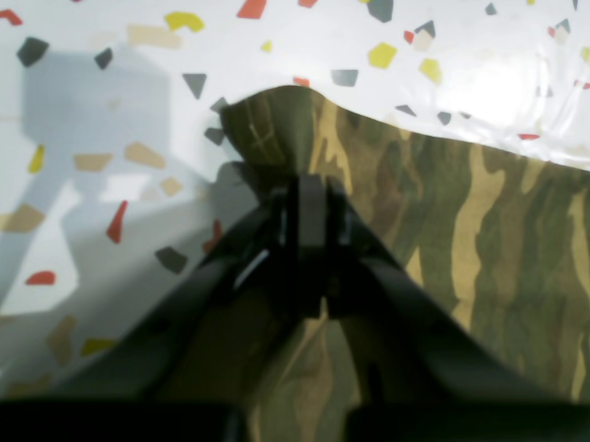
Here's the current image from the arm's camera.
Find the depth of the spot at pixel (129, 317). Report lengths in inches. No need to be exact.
Roughly 4 inches.
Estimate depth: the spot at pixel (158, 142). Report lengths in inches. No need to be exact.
Roughly 5 inches.
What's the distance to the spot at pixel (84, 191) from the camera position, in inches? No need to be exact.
Roughly 4 inches.
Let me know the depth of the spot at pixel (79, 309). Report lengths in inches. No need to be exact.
Roughly 4 inches.
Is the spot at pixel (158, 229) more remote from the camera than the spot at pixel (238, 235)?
Yes.
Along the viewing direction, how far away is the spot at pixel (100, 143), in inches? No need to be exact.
Roughly 5 inches.
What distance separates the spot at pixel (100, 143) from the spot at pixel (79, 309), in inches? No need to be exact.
Roughly 2 inches.
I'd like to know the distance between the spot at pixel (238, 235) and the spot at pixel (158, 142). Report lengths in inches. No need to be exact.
Roughly 2 inches.
